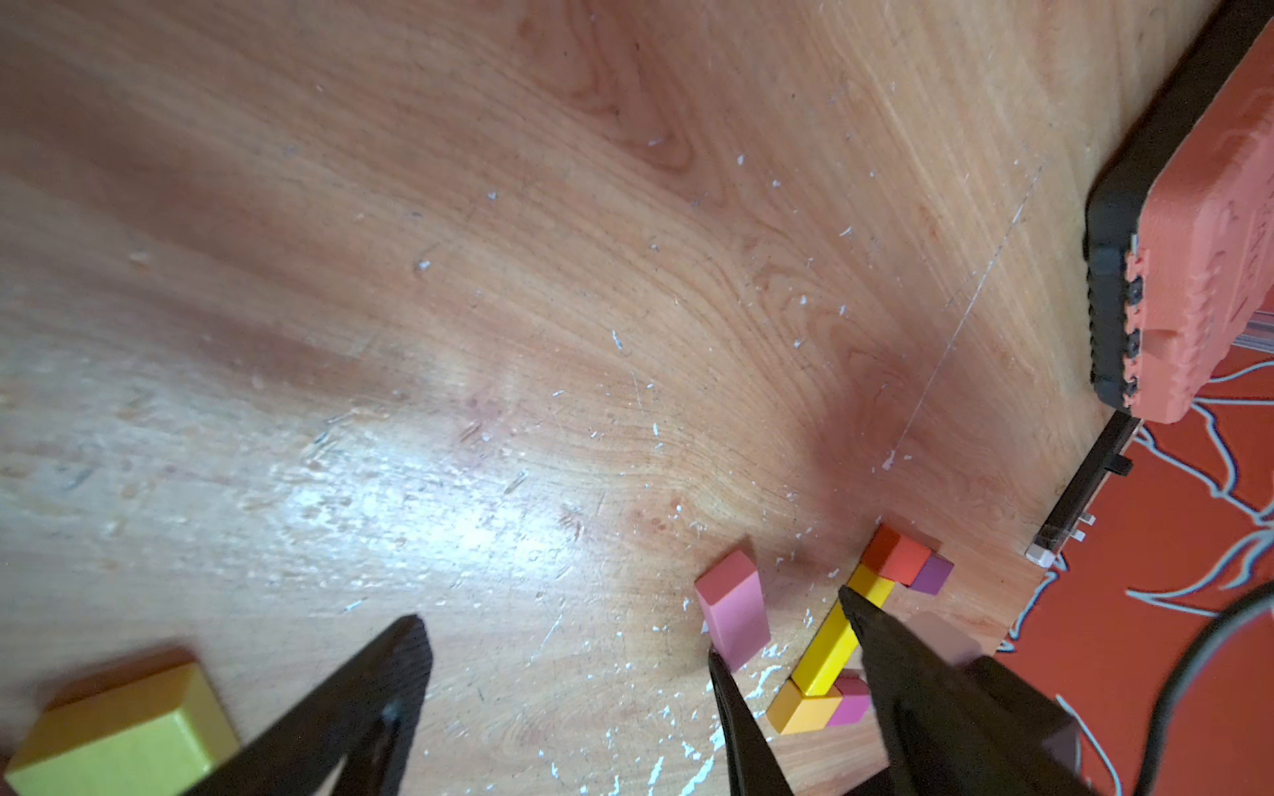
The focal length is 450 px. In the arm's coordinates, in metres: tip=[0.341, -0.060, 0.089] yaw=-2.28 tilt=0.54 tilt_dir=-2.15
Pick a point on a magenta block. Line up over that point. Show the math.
Magenta block: at (727, 590)
Going straight down, the gripper lands at: (536, 470)
Error right in the picture ≈ 0.080 m
Error up in the picture ≈ -0.082 m
Picture right, in the arm's axes = (cos(yaw), sin(yaw)) = (cos(-2.28), sin(-2.28)) = (-0.651, -0.759)
Picture up, in the arm's axes = (-sin(yaw), cos(yaw)) = (0.759, -0.651)
Move = error right * picture right + error up * picture up = 0.080 * (-0.651, -0.759) + (-0.082) * (0.759, -0.651) = (-0.114, -0.007) m
Goal = tip + move = (0.341, -0.060) + (-0.114, -0.007) = (0.227, -0.067) m
Distance to move = sqrt((-0.114)^2 + (-0.007)^2) = 0.114 m
Lined up to begin with (within 0.02 m)? 0.114 >= 0.02, so no
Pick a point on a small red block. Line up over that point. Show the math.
Small red block: at (896, 556)
Going straight down, the gripper lands at: (536, 470)
Error right in the picture ≈ 0.222 m
Error up in the picture ≈ -0.126 m
Picture right, in the arm's axes = (cos(yaw), sin(yaw)) = (cos(-2.28), sin(-2.28)) = (-0.651, -0.759)
Picture up, in the arm's axes = (-sin(yaw), cos(yaw)) = (0.759, -0.651)
Move = error right * picture right + error up * picture up = 0.222 * (-0.651, -0.759) + (-0.126) * (0.759, -0.651) = (-0.240, -0.086) m
Goal = tip + move = (0.341, -0.060) + (-0.240, -0.086) = (0.101, -0.146) m
Distance to move = sqrt((-0.240)^2 + (-0.086)^2) = 0.255 m
Lined up to begin with (within 0.02 m)? 0.255 >= 0.02, so no
